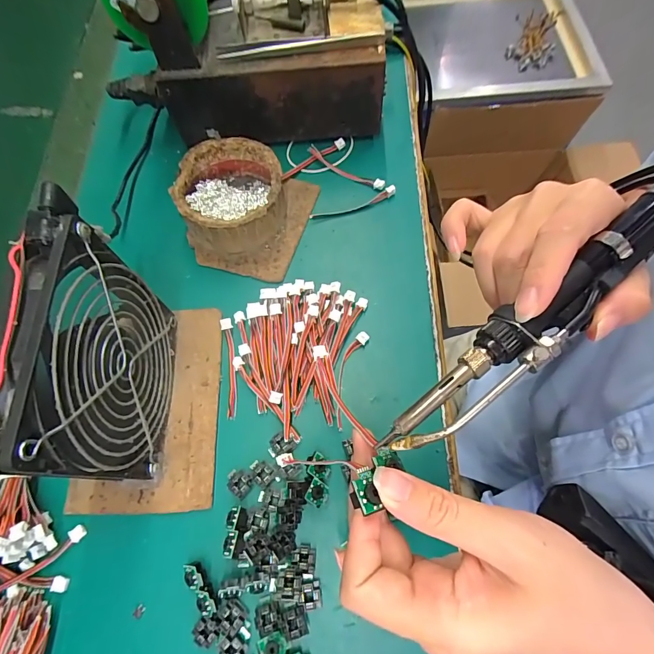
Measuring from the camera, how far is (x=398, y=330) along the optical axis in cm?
28.8

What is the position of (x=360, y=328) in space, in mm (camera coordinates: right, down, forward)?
(24, 2, 287)

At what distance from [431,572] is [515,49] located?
1.215 metres

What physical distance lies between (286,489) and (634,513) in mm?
199

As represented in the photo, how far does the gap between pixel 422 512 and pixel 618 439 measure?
150 millimetres

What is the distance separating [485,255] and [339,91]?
20.5 cm

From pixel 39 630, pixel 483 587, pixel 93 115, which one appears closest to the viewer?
pixel 483 587

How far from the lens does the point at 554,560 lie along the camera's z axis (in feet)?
0.440

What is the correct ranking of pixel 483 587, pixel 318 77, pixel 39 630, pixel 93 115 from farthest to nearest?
pixel 93 115
pixel 318 77
pixel 39 630
pixel 483 587

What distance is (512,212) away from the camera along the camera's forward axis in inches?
8.34

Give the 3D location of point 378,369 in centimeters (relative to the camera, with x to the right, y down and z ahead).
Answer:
(3.7, 3.2, 27.6)

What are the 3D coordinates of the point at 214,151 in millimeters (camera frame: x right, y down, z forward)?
(-91, -140, 317)

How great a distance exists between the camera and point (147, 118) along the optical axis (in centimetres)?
38.0

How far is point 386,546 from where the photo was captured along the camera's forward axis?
0.156 metres

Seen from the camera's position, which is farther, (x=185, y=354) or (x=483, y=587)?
(x=185, y=354)

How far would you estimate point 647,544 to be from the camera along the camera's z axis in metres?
0.207

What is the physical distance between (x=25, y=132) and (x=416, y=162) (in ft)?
1.338

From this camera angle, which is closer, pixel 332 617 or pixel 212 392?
pixel 332 617

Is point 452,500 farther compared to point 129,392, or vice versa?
point 129,392

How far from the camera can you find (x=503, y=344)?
6.61 inches

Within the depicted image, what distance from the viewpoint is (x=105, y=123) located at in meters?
0.387

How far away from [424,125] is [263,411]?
1.265 ft

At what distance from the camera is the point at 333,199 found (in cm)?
34.0
